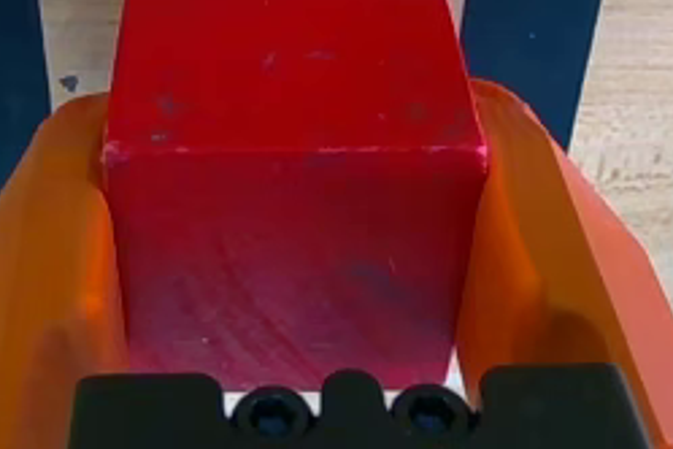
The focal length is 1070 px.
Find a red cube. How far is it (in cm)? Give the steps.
Position in the image: (298, 147)
Endpoints: (106, 171), (485, 171)
Apparent size = 485 − 106 = 379 px
Actual size ≈ 3.9 cm
Depth = focal length × actual size / apparent size = 1070 × 3.9 / 379 = 11.0 cm
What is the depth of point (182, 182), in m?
0.11
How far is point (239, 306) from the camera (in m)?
0.12
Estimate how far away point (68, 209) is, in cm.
11.2
